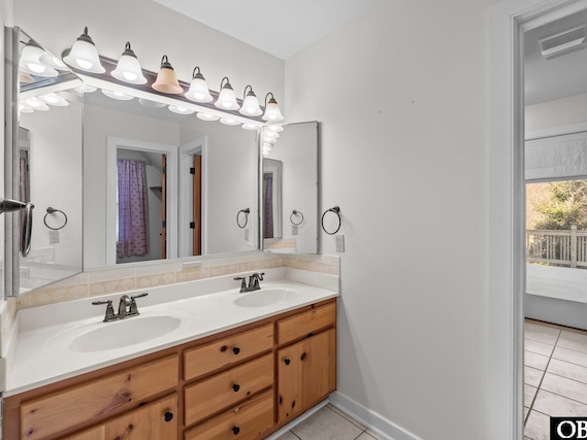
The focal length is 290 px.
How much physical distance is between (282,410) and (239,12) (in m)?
2.44

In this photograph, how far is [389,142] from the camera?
171cm

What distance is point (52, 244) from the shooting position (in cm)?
127

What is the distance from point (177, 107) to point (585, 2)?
203cm

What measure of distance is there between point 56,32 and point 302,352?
2.17 metres

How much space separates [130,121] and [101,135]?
0.18 metres

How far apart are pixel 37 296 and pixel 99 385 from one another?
623mm

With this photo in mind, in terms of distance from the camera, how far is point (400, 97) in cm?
165

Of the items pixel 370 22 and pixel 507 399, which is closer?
pixel 507 399

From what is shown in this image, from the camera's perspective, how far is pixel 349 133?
191 cm

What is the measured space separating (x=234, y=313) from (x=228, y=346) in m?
0.18

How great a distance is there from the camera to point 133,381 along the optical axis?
1.17 m

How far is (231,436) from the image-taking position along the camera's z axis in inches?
57.4

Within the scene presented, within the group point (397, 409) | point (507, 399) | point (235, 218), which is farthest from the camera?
point (235, 218)

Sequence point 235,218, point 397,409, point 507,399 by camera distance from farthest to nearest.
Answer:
point 235,218 → point 397,409 → point 507,399

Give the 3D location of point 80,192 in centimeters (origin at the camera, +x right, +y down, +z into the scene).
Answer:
(-105, -14, 144)

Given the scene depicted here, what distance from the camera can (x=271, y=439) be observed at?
167 cm

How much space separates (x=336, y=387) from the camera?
2008 millimetres

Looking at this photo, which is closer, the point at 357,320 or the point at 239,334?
the point at 239,334

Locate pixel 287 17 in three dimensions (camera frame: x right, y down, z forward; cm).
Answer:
(-4, -132, 187)

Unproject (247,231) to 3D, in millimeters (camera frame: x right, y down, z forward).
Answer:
(-353, 87, 2200)

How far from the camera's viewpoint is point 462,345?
4.72 feet

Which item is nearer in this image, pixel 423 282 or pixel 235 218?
pixel 423 282
